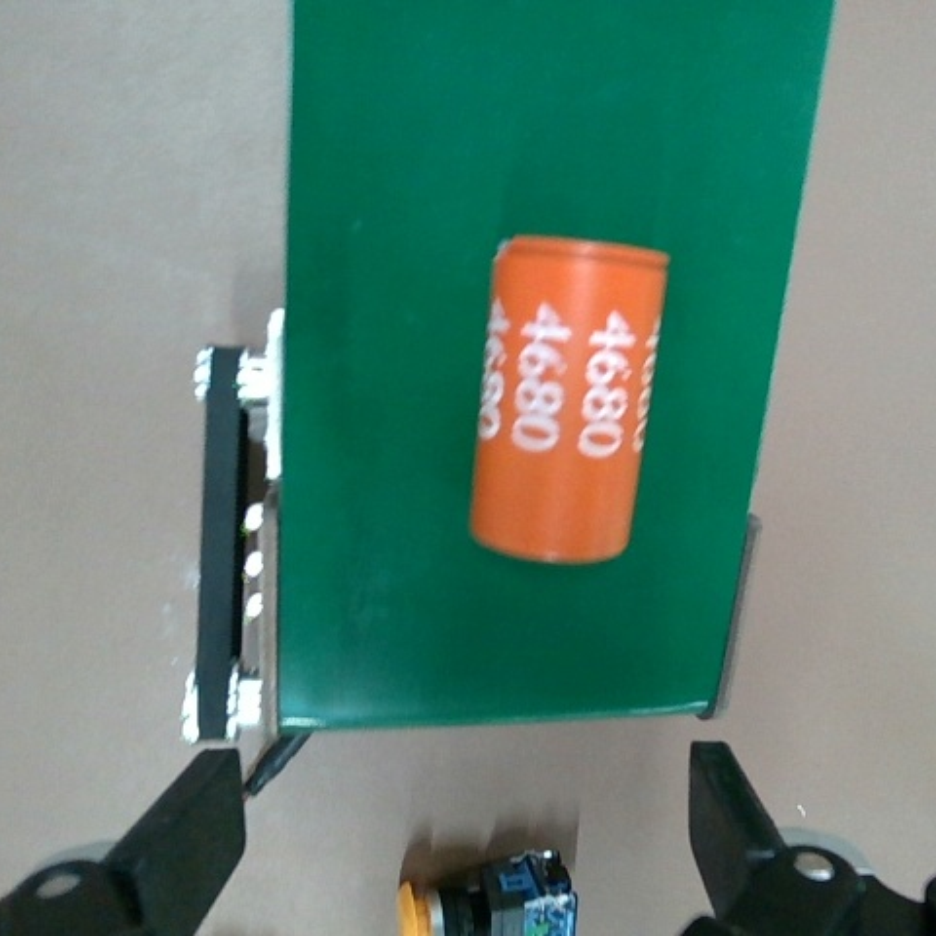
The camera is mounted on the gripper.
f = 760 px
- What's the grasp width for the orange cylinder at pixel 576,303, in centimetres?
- 4.6 cm
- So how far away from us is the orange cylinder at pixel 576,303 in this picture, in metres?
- 0.188 m
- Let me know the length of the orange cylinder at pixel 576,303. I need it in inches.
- 3.3 in
